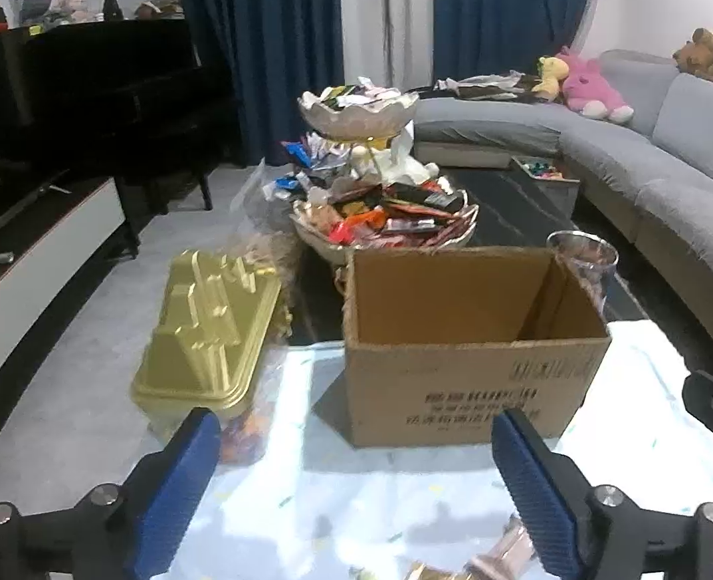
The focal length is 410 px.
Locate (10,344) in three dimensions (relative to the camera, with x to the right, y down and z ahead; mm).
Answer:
(-1019, 148, 876)

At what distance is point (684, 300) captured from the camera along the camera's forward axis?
963mm

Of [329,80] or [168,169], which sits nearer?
[168,169]

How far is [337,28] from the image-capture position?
83.26 inches

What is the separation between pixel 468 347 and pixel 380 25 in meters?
2.511

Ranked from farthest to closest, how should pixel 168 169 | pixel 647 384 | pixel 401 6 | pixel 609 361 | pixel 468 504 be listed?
pixel 401 6 > pixel 168 169 > pixel 609 361 > pixel 647 384 > pixel 468 504

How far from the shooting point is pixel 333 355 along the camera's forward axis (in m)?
0.515

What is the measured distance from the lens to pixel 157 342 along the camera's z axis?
323 millimetres

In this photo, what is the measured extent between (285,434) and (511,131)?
1.815m

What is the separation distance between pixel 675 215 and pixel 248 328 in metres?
1.219

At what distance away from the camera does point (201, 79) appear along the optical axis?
2.070 m

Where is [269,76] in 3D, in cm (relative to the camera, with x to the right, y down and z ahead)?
(-54.7, -135.2, 229.4)

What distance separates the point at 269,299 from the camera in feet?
1.471

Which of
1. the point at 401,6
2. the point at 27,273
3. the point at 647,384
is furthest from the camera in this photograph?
the point at 401,6

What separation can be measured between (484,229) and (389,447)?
0.537m

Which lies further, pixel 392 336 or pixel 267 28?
pixel 267 28

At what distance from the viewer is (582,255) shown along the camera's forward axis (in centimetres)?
47.9

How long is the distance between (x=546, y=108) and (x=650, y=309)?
130.4 centimetres

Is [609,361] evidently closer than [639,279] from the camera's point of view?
Yes

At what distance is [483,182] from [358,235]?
0.588 meters

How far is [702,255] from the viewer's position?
81.6 centimetres

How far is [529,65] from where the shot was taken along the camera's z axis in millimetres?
2272

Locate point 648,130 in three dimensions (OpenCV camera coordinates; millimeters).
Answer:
(1561, -875, 1663)
